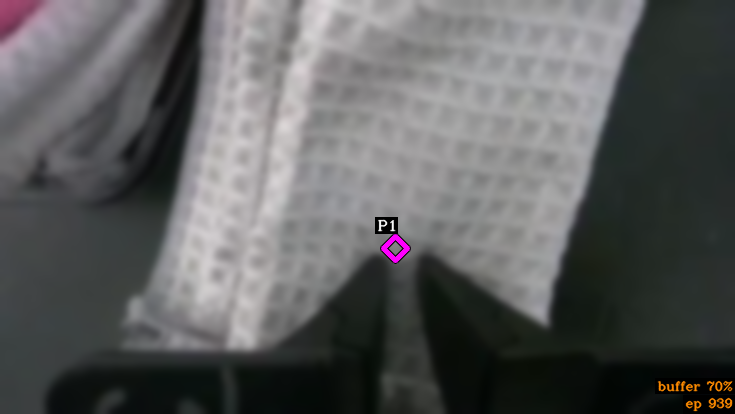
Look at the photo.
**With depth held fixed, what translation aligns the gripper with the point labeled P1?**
left: 0.3 cm, up: 1.0 cm

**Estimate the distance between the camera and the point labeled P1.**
10.5 cm

